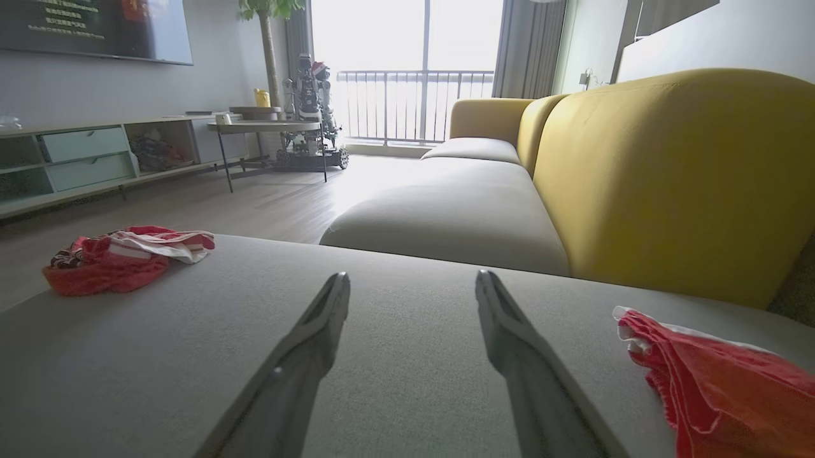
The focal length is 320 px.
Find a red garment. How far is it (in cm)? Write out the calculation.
Pixel: (117, 261)
Opposite edges: (123, 230), (135, 288)
Span in pixels = sqrt((135 - 123)^2 + (288 - 230)^2) = 59 px
Real span: about 7.7 cm
Distance = focal length * real span / span in pixels = 320 * 7.7 / 59 = 41.8 cm
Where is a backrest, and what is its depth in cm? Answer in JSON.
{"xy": [675, 179], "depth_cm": 44.0}
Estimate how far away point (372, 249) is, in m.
0.683
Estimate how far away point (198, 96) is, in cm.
254.5
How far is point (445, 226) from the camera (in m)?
0.685
